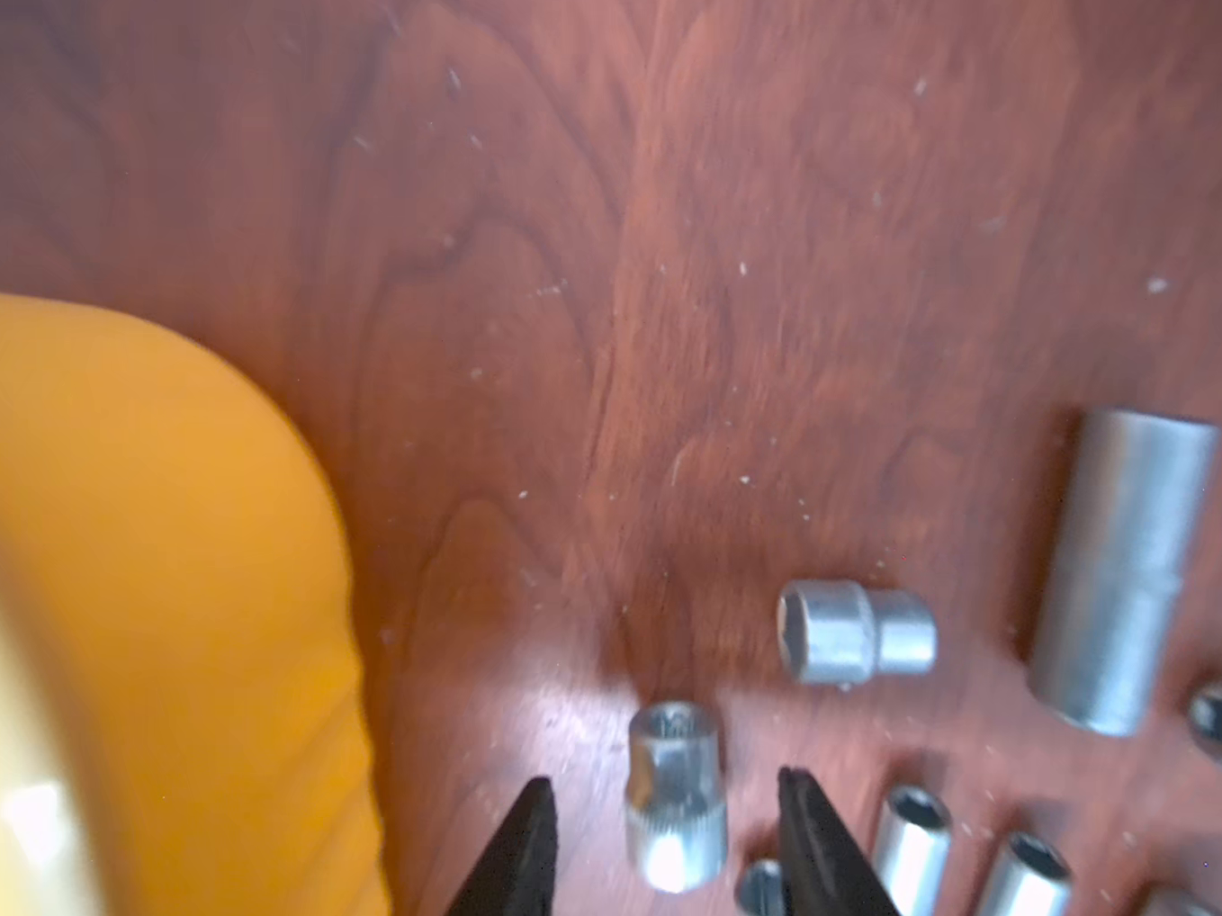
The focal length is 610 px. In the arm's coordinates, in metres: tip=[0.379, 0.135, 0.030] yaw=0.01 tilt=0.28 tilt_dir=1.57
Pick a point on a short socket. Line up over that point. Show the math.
Short socket: pixel (675, 809)
Going straight down, the gripper lands at: (684, 794)
Offset right in the image ~ -0.002 m
Offset up in the image ~ -0.003 m
Image right, in the arm's axes = (cos(yaw), sin(yaw)) = (cos(0.01), sin(0.01)) = (1.000, 0.010)
Image up, in the arm's axes = (-sin(yaw), cos(yaw)) = (-0.010, 1.000)
Move = offset right * image right + offset up * image up = -0.002 * (1.000, 0.010) + (-0.003) * (-0.010, 1.000) = (-0.002, -0.003) m
Target = tip + move = (0.379, 0.135) + (-0.002, -0.003) = (0.377, 0.132) m
Length of the move = sqrt((-0.002)**2 + (-0.003)**2) = 0.004 m
Lined up before moving (within 0.02 m)? 0.004 < 0.02, so yes
